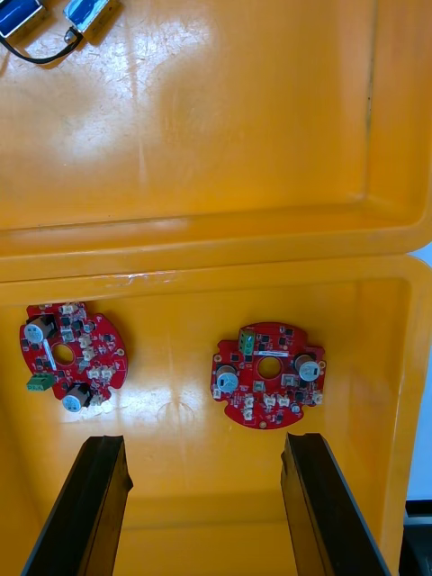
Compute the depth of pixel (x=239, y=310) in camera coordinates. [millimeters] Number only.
275
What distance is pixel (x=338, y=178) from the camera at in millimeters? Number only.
243
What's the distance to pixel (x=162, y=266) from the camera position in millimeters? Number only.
197
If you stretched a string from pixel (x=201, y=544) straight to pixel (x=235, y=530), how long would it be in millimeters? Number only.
35
